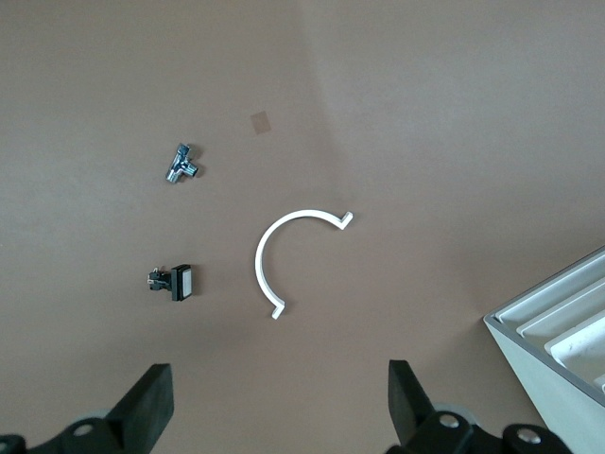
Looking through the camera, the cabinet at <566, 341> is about 43.5 centimeters away.
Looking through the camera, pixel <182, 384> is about 59.0 centimeters away.
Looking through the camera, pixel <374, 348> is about 59.1 centimeters away.
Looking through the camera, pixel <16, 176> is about 54.6 centimeters away.
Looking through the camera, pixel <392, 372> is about 13.9 centimeters away.
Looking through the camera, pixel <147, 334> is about 57.9 centimeters away.
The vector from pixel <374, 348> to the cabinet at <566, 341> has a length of 26.1 centimeters.
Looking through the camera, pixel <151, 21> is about 52.4 centimeters away.
